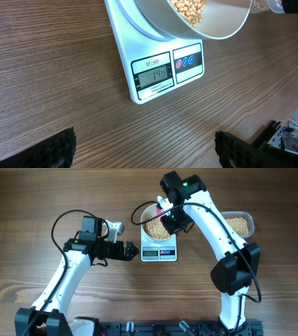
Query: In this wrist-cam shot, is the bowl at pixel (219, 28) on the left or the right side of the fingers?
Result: right
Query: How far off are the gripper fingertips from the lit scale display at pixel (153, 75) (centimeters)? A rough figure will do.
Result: 13
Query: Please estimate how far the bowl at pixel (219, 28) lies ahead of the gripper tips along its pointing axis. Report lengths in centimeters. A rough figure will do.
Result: 13
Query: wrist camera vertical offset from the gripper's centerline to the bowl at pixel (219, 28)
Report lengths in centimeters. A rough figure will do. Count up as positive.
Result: +5
